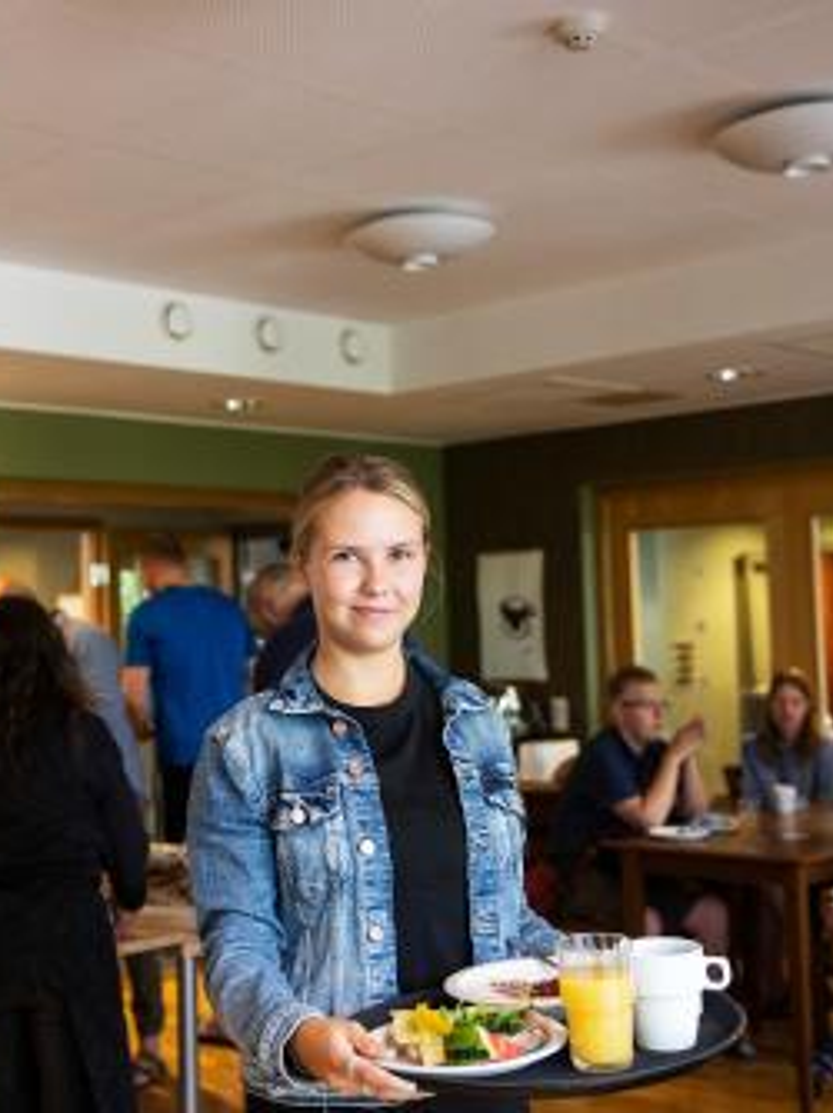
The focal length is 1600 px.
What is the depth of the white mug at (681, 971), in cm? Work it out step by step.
Edge pixels: (632, 969), (730, 961)
Real size ≈ 9.5 cm
Size in pixels = √((730 − 632)² + (969 − 961)²) = 98 px
Depth = focal length × real size / size in pixels = 1600 × 9.5 / 98 = 155.1 cm
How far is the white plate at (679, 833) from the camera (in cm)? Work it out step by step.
Edge pixels: (647, 832), (712, 832)
Real size ≈ 20.0 cm
Size in pixels = 712 − 647 = 65 px
Depth = focal length × real size / size in pixels = 1600 × 20.0 / 65 = 492.3 cm
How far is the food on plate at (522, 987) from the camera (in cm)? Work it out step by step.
Edge pixels: (493, 990), (560, 986)
Real size ≈ 6.8 cm
Size in pixels = √((560 − 493)² + (990 − 986)²) = 67 px
Depth = focal length × real size / size in pixels = 1600 × 6.8 / 67 = 162.4 cm
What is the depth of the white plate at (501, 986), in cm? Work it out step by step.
Edge pixels: (444, 981), (559, 988)
Real size ≈ 11.7 cm
Size in pixels = √((559 − 444)² + (988 − 981)²) = 115 px
Depth = focal length × real size / size in pixels = 1600 × 11.7 / 115 = 162.8 cm
